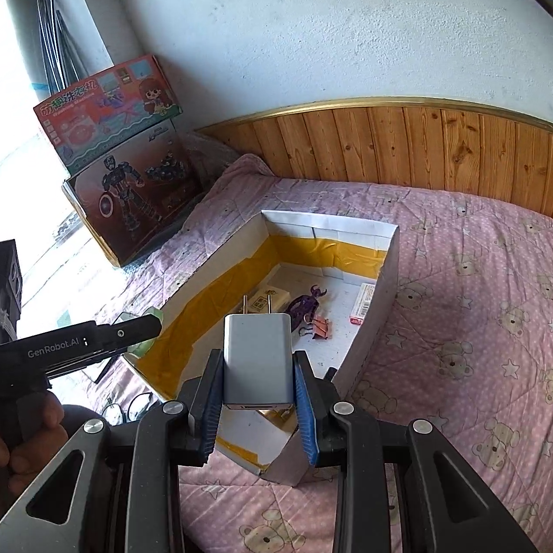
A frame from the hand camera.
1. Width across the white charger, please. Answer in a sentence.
In reality, the white charger is 30 millimeters wide.
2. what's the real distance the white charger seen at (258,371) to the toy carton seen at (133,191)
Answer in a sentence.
From the white charger seen at (258,371) to the toy carton seen at (133,191) it is 825 millimeters.
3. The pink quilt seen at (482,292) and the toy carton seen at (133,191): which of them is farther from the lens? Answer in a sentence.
For the pink quilt versus the toy carton seen at (133,191), the deeper object is the toy carton.
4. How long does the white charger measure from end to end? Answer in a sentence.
The maximum extent of the white charger is roughly 43 millimeters.
